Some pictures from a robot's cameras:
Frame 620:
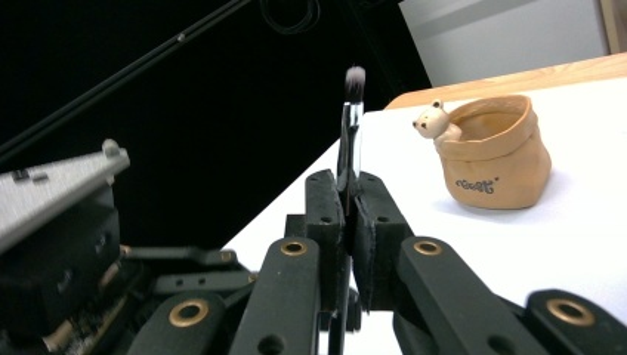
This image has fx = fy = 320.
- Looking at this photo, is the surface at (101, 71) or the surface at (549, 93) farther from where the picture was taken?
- The surface at (101, 71).
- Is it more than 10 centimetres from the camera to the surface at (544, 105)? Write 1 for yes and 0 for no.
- 1
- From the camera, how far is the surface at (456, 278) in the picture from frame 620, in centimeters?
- 6.4 centimetres.
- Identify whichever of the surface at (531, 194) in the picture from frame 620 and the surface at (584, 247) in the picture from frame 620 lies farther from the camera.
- The surface at (531, 194) in the picture from frame 620.
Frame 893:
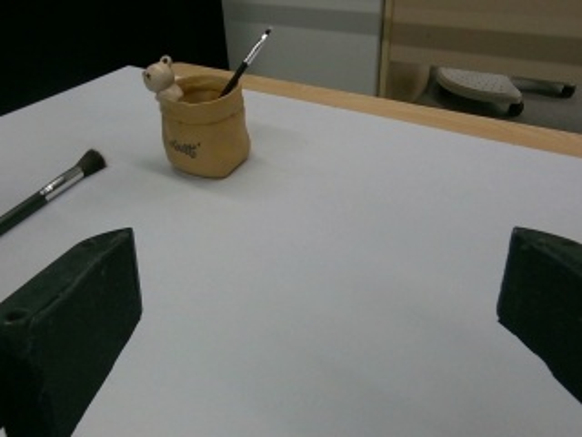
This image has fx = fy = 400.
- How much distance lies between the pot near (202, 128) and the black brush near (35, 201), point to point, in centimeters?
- 16.9 centimetres.
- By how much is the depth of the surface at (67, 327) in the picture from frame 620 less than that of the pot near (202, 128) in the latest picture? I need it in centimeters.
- 22.5 centimetres.
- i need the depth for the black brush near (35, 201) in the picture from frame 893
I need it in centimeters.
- 35.4 centimetres.
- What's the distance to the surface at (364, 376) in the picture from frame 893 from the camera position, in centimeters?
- 21.6 centimetres.
